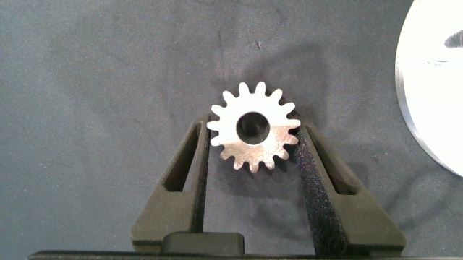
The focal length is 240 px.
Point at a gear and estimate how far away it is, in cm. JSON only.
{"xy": [253, 126], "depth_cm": 12.6}
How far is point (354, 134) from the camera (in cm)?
12.6
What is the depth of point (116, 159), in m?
0.141
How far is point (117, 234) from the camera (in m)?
0.150
